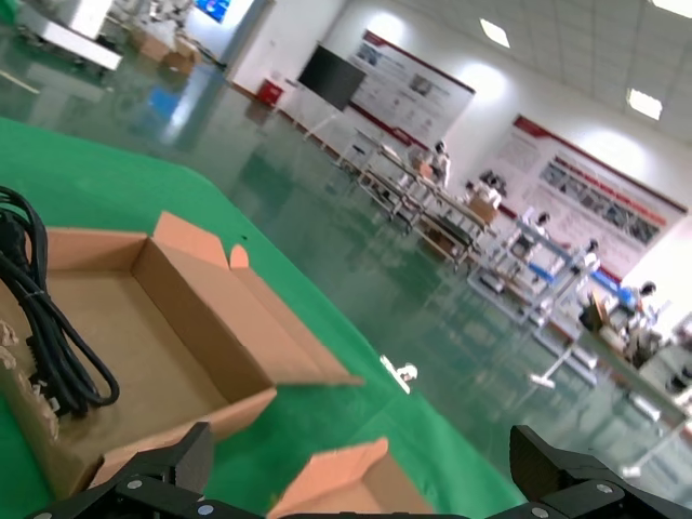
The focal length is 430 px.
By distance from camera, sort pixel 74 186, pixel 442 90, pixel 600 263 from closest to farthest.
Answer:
1. pixel 74 186
2. pixel 600 263
3. pixel 442 90

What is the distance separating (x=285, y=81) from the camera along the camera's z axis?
17.785ft

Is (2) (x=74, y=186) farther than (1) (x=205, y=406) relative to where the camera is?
Yes

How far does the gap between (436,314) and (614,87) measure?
2.661 meters

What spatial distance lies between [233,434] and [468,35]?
5.200 metres

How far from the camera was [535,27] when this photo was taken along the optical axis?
146.34 inches

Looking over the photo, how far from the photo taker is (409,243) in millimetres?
4171

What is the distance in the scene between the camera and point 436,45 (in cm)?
479.6

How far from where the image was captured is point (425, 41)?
4854mm

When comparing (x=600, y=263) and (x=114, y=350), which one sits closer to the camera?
(x=114, y=350)

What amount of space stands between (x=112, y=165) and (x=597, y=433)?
3098 millimetres

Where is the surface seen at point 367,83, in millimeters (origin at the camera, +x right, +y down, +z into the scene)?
(232, -2132, 5083)

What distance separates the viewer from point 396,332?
237.3cm

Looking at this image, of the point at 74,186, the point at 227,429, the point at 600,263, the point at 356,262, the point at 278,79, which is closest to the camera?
the point at 227,429

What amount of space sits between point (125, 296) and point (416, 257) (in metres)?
3.556

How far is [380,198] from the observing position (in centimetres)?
482.4

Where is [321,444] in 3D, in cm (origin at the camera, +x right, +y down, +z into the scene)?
(-2.8, 19.7, 45.1)

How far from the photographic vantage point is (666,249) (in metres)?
3.490

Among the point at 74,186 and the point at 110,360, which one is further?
the point at 74,186

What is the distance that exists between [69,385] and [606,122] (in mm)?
4700

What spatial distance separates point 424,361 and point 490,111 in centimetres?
321.9

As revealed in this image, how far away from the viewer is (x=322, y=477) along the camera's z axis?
0.357 m

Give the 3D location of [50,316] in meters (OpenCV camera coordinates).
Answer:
(-0.237, 0.044, 0.333)
